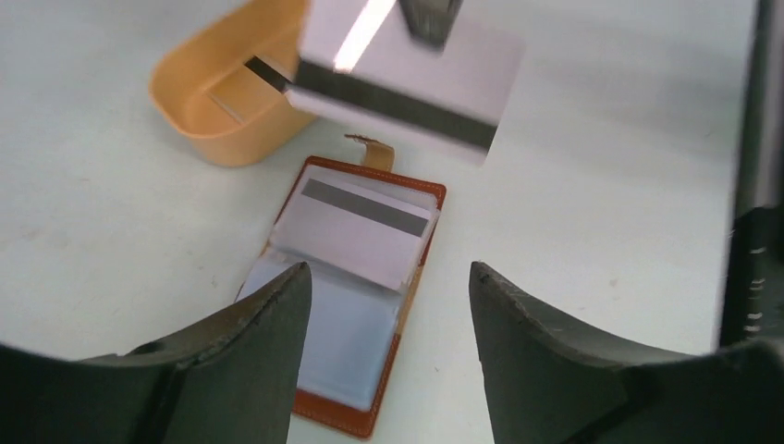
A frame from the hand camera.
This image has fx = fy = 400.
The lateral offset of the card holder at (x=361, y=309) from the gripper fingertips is 0.017 m left.
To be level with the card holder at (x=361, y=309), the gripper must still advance 0.025 m.
